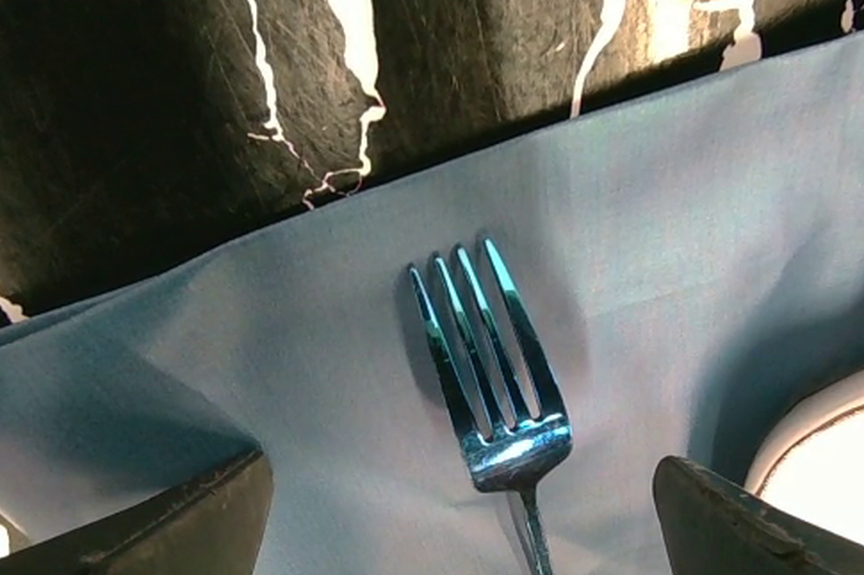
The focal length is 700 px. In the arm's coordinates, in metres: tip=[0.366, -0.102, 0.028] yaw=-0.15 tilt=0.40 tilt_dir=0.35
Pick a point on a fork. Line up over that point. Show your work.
Fork: pixel (508, 460)
Spot straight below the gripper: (434, 423)
Error right in the picture ≈ 0.012 m
Error up in the picture ≈ -0.001 m
Picture right, in the arm's axes = (cos(yaw), sin(yaw)) = (cos(-0.15), sin(-0.15)) = (0.989, -0.149)
Picture up, in the arm's axes = (-sin(yaw), cos(yaw)) = (0.149, 0.989)
Move = error right * picture right + error up * picture up = 0.012 * (0.989, -0.149) + (-0.001) * (0.149, 0.989) = (0.012, -0.003) m
Target = tip + move = (0.366, -0.102) + (0.012, -0.003) = (0.378, -0.105) m
Distance to move = sqrt(0.012^2 + (-0.003)^2) = 0.012 m
Already lined up (within 0.02 m)? 0.012 < 0.02, so yes
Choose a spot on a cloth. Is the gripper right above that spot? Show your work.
Cloth: pixel (722, 242)
Spot straight below the gripper: (434, 423)
Error right in the picture ≈ 0.066 m
Error up in the picture ≈ 0.037 m
Picture right, in the arm's axes = (cos(yaw), sin(yaw)) = (cos(-0.15), sin(-0.15)) = (0.989, -0.149)
Picture up, in the arm's axes = (-sin(yaw), cos(yaw)) = (0.149, 0.989)
Move = error right * picture right + error up * picture up = 0.066 * (0.989, -0.149) + 0.037 * (0.149, 0.989) = (0.071, 0.027) m
Target = tip + move = (0.366, -0.102) + (0.071, 0.027) = (0.437, -0.075) m
Distance to move = sqrt(0.071^2 + 0.027^2) = 0.076 m
Lined up (within 0.02 m)? 0.076 >= 0.02, so no
